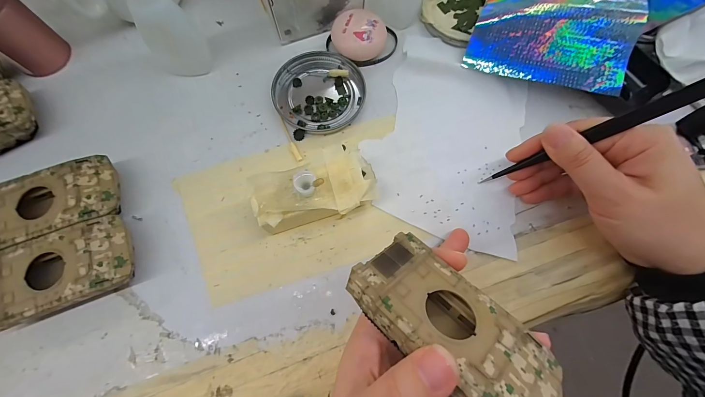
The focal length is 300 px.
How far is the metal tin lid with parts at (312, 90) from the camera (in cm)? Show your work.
Edge pixels: (270, 94), (366, 94)
Real size ≈ 8.4 cm
Size in the image = 366 - 270 = 96 px
Depth = focal length * real size / size in the image = 300 * 8.4 / 96 = 26.2 cm
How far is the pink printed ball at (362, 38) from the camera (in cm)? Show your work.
Edge pixels: (330, 35), (387, 35)
Real size ≈ 5.1 cm
Size in the image = 387 - 330 = 57 px
Depth = focal length * real size / size in the image = 300 * 5.1 / 57 = 26.8 cm
